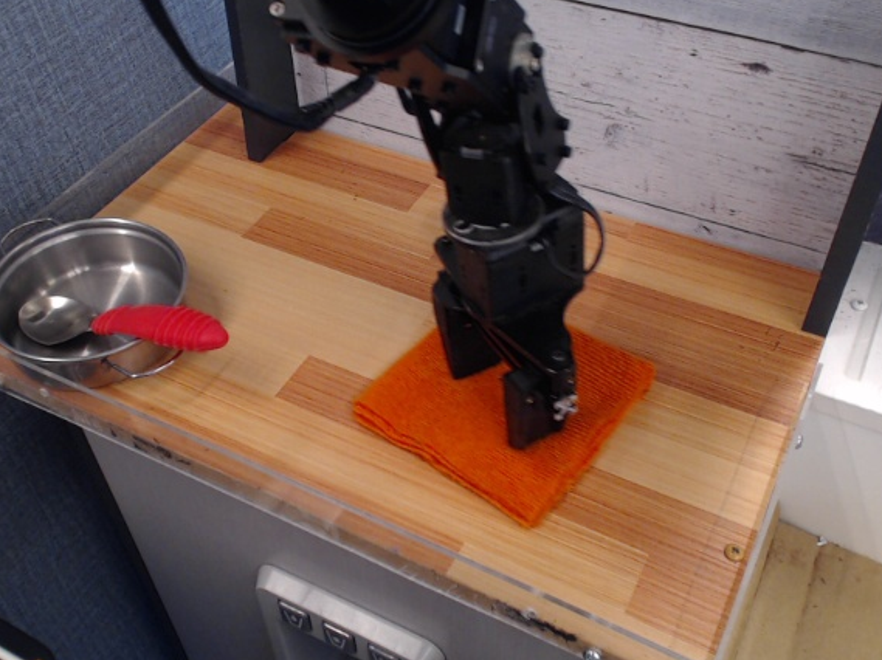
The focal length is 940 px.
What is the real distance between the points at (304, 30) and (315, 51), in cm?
1.6
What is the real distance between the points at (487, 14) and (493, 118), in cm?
3.9
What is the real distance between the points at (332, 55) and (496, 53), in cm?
5.2
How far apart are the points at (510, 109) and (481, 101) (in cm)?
1.9
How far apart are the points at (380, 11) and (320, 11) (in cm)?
1.9
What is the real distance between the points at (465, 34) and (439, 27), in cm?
2.1
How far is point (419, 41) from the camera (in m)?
0.260
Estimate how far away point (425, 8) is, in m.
0.250
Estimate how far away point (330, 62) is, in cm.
30.1
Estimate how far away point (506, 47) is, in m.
0.304
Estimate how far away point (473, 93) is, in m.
0.297
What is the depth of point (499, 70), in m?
0.303
